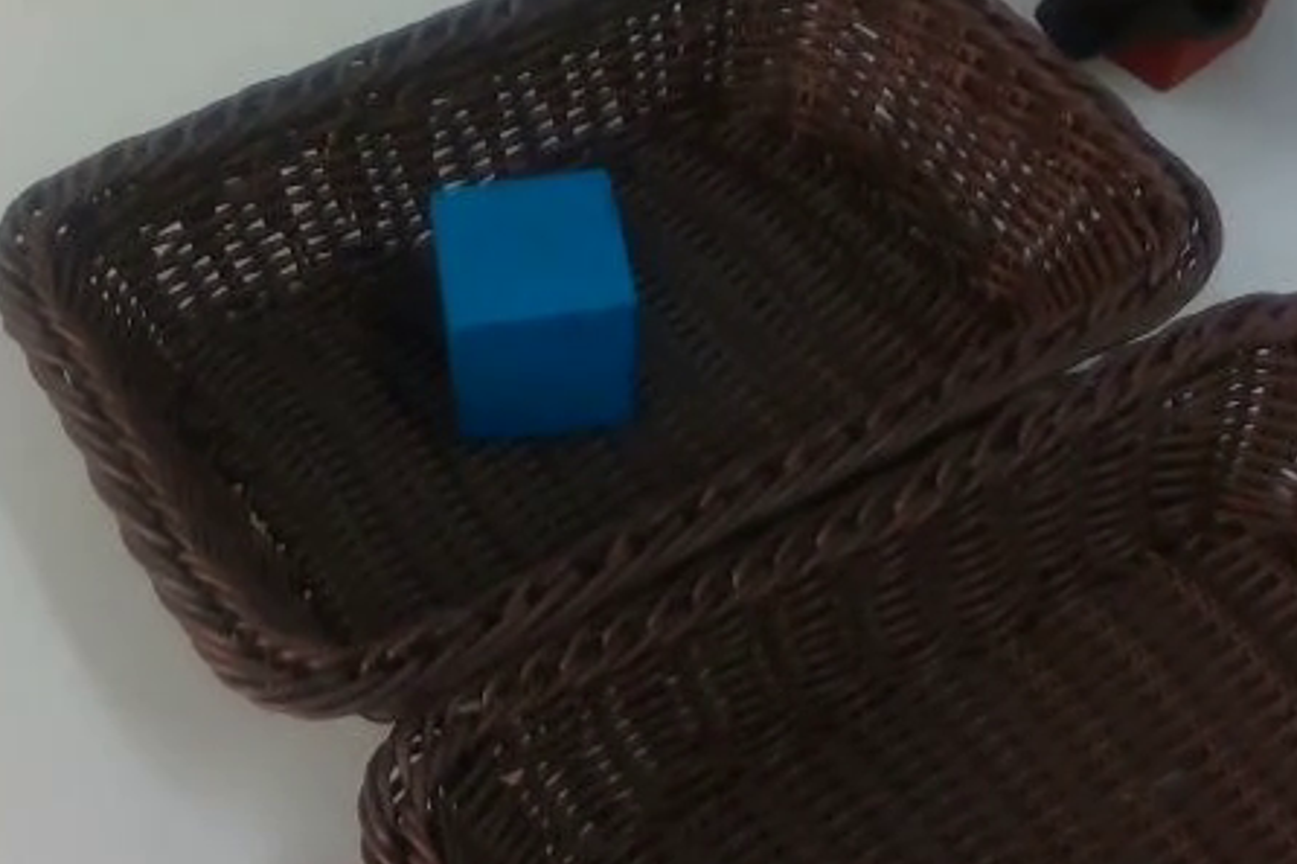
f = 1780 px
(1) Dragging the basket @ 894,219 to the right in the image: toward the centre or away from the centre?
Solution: Away from the centre
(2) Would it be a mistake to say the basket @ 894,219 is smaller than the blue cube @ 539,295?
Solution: Yes
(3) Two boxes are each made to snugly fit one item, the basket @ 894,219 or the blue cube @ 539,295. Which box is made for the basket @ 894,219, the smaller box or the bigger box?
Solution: The bigger box
